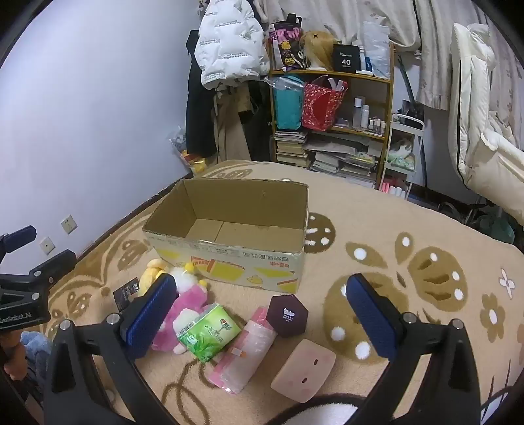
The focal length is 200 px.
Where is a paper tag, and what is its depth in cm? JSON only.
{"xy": [122, 294], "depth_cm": 28.2}
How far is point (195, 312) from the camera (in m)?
0.250
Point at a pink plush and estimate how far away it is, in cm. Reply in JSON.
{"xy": [193, 300], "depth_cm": 25.7}
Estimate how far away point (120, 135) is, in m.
0.905
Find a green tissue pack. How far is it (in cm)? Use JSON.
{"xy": [208, 334], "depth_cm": 22.3}
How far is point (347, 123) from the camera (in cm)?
102.9
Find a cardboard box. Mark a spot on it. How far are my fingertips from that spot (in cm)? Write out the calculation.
Where the fingertips would meet: at (263, 272), depth ≈ 12.9 cm
Cardboard box: at (241, 232), depth ≈ 40.8 cm
Forward = object depth − fingertip depth = 40.8 − 12.9 = 27.9 cm
Right of the fingertips ≈ -4.2 cm
Down from the fingertips ≈ -0.6 cm
Distance = √(forward² + right² + down²) = √(27.9² + (-4.2)² + (-0.6)²) = 28.2 cm
